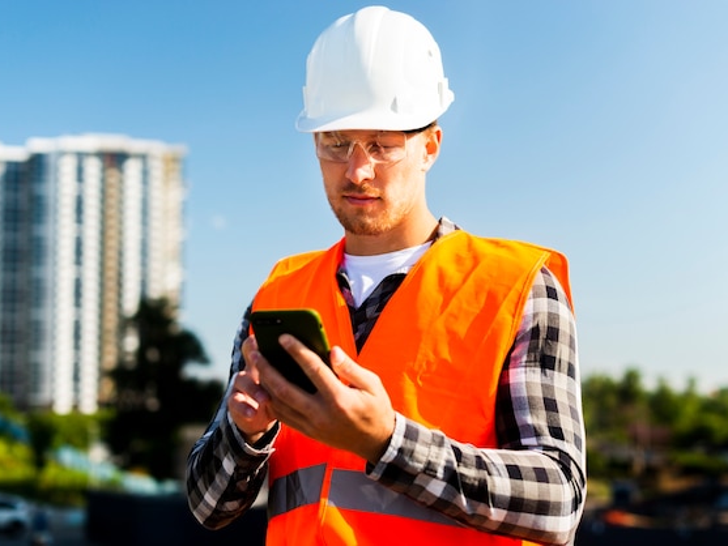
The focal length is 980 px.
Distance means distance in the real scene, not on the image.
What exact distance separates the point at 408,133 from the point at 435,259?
0.20 m

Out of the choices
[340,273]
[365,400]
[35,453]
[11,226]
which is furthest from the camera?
[11,226]

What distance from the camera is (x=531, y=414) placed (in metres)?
1.37

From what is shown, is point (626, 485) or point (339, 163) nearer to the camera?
point (339, 163)

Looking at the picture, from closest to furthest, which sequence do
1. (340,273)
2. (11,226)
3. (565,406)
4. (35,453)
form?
(565,406) → (340,273) → (35,453) → (11,226)

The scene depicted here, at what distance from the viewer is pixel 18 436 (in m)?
59.1

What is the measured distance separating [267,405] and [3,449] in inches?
2279

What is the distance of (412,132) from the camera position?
154 cm

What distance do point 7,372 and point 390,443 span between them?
252 ft

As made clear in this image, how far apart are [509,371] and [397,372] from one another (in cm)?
16

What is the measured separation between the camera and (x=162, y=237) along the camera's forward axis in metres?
78.4

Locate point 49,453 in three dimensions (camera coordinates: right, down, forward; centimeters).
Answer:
(-1885, 1084, 5891)

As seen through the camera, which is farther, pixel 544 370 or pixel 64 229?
pixel 64 229

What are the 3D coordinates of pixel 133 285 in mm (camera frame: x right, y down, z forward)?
(-17864, 964, 76371)

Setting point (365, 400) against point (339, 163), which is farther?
point (339, 163)

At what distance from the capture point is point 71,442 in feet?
208

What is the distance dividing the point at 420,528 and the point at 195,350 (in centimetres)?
4928

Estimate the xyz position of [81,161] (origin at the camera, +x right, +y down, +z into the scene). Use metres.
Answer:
(-21.37, -8.46, 74.47)

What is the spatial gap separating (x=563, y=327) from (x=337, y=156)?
1.43 ft

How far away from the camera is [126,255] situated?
250 feet

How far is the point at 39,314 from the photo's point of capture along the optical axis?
72117mm

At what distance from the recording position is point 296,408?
119cm

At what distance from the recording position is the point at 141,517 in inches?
709
